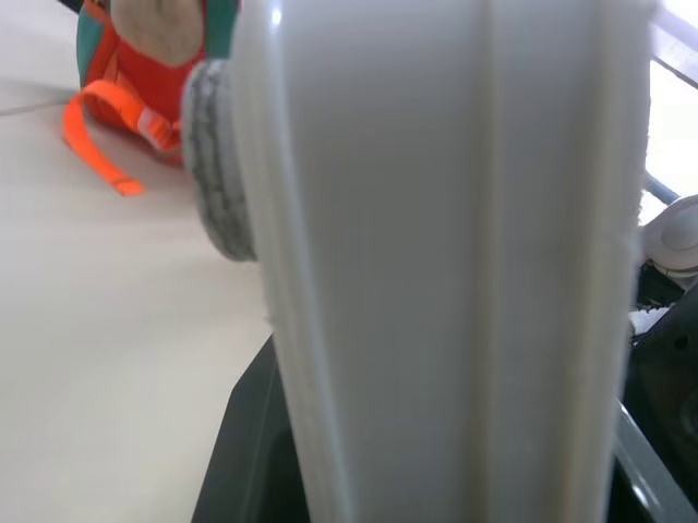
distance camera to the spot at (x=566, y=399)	6 cm
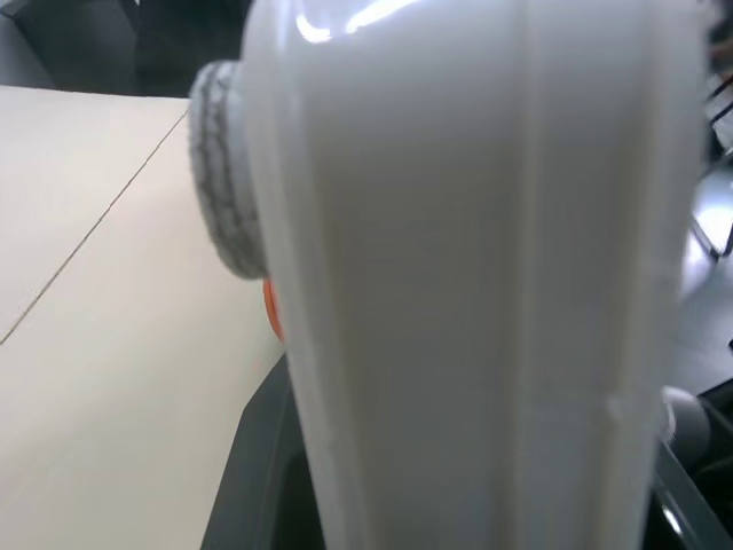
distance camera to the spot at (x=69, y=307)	28 cm
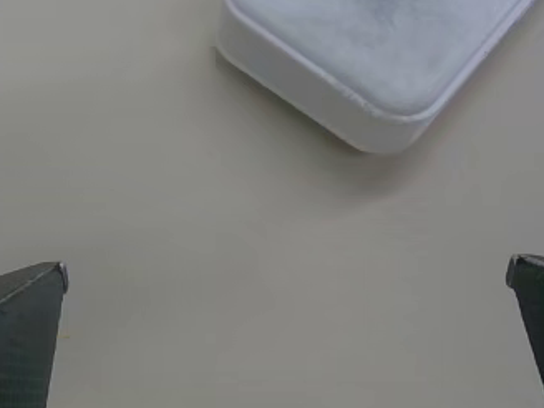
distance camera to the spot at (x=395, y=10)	22 cm
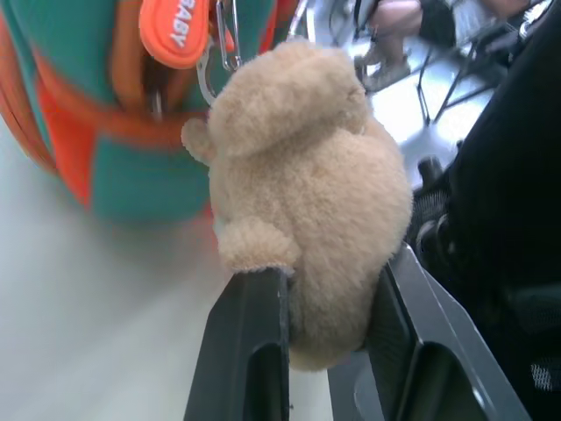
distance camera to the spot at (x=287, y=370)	6 cm
